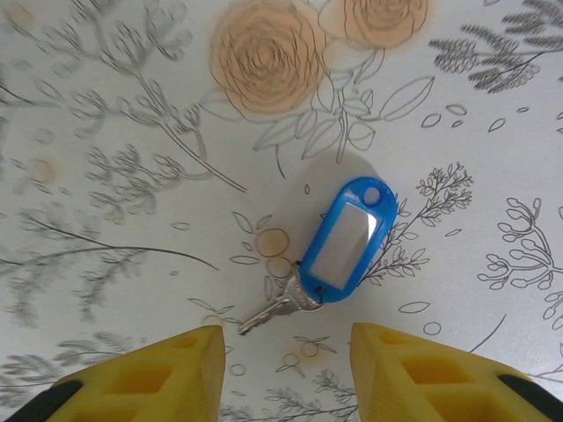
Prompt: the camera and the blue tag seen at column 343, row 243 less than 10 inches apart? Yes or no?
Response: Yes

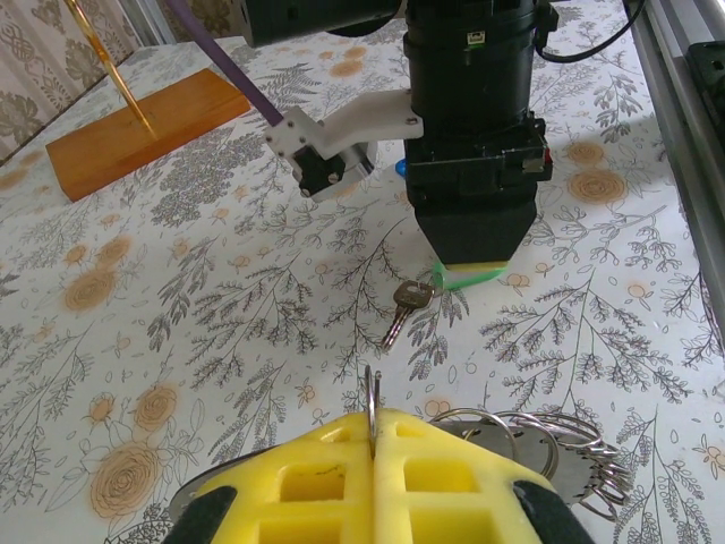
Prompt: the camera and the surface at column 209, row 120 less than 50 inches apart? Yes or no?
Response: Yes

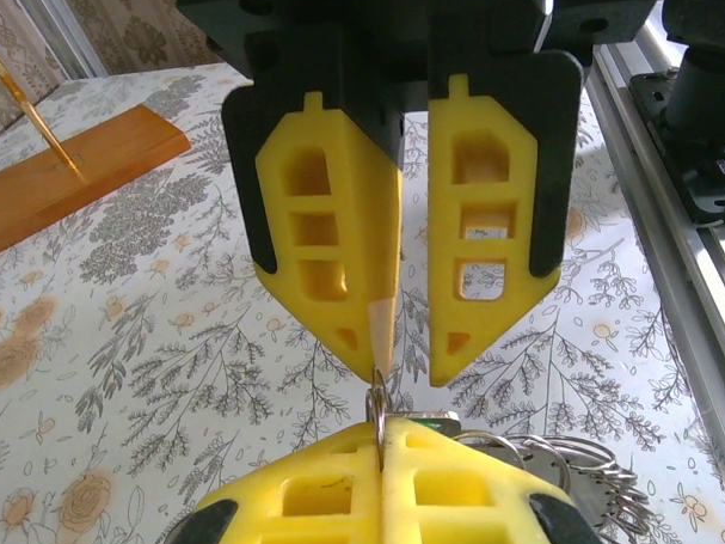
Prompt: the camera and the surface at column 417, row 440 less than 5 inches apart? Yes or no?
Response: Yes

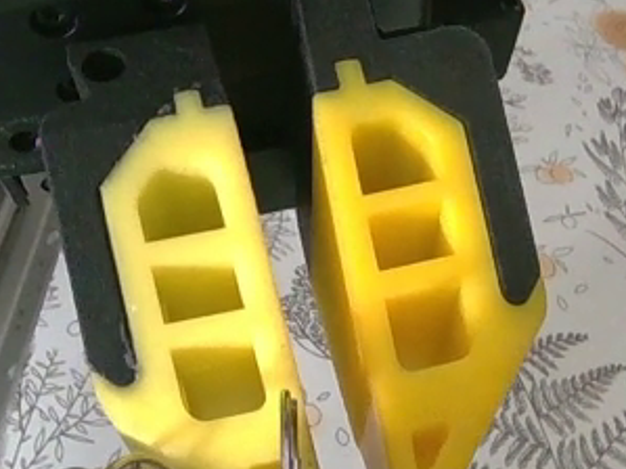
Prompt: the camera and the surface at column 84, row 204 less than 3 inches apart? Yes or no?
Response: No

